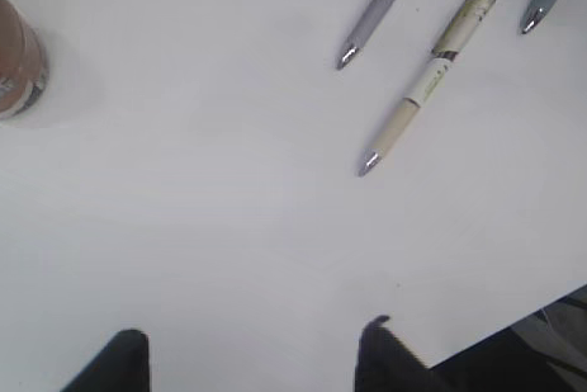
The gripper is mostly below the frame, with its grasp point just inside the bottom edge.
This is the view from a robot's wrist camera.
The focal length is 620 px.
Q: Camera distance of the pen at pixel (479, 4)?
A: Depth: 38.4 cm.
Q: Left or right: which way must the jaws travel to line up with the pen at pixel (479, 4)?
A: Hmm, right.
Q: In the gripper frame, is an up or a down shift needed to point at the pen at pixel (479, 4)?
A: It's up in the gripper's frame.
